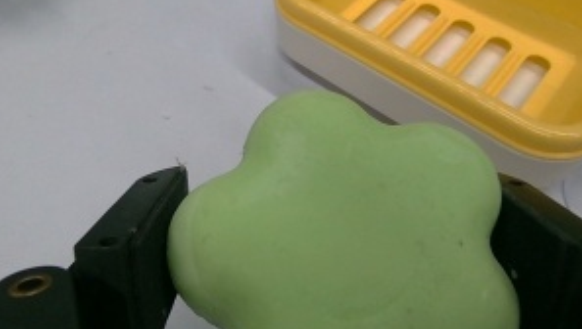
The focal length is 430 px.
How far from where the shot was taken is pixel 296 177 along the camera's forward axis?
65 mm

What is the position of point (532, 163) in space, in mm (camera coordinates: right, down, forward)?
(76, 0, 134)

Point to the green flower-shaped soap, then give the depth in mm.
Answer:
(345, 263), 61 mm

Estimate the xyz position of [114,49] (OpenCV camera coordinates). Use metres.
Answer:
(-0.083, -0.054, 0.201)

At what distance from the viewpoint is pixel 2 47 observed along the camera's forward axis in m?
0.204

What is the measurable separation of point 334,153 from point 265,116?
0.046 feet

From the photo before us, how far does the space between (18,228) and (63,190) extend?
0.020 metres

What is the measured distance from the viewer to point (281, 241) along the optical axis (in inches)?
2.45

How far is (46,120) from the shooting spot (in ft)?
0.590

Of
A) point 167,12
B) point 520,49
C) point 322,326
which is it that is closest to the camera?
point 322,326

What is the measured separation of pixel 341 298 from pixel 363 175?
19 mm

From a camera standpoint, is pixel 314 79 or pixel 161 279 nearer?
pixel 161 279

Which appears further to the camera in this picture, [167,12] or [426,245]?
[167,12]

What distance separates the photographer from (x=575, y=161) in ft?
0.433

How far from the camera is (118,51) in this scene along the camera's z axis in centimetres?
20.1

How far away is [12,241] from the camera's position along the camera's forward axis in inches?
5.92

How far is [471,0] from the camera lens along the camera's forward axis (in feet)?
0.641

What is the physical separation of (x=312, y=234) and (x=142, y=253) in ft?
0.092
